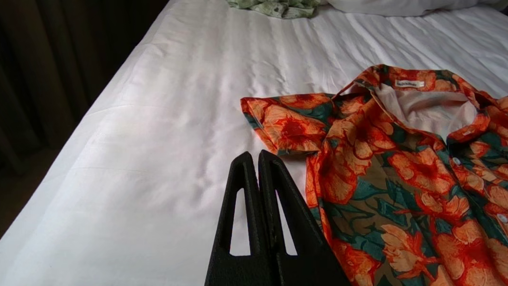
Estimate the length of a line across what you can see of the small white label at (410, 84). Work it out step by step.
True span ≈ 6.0 cm
Endpoints: (395, 84), (424, 84)
Apparent span = 424 - 395 = 29 px
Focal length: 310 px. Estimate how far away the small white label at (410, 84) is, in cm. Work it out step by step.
Depth = focal length × true span / apparent span = 310 × 6.0 / 29 = 64.1 cm
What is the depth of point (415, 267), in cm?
32.9
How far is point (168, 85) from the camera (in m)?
0.569
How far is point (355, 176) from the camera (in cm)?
43.3
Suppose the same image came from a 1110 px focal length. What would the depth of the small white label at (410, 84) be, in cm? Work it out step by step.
Depth = focal length × true span / apparent span = 1110 × 6.0 / 29 = 229.7 cm
